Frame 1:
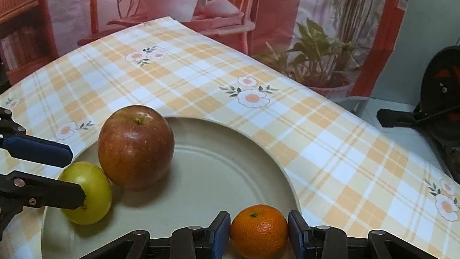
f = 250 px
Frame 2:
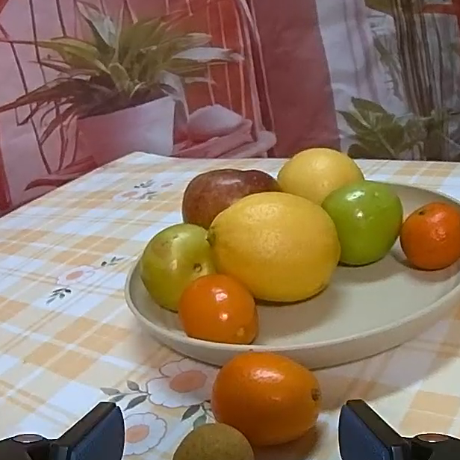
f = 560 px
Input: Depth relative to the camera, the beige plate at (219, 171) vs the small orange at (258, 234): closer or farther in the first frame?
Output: farther
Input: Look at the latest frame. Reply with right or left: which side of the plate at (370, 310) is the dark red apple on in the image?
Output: left
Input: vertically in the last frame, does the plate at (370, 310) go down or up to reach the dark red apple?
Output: up
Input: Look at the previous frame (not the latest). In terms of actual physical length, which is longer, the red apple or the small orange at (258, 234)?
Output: the red apple
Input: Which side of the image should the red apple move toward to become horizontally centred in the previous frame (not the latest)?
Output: right
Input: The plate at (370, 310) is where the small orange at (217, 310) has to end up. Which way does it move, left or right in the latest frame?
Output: right
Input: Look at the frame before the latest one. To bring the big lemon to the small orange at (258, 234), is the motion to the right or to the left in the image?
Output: right
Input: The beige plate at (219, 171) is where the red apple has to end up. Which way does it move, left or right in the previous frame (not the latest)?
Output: right
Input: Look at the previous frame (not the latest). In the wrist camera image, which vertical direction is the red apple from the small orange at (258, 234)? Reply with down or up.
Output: up
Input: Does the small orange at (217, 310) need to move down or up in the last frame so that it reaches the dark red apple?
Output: up
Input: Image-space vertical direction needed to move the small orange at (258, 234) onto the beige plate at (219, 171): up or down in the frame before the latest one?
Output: up
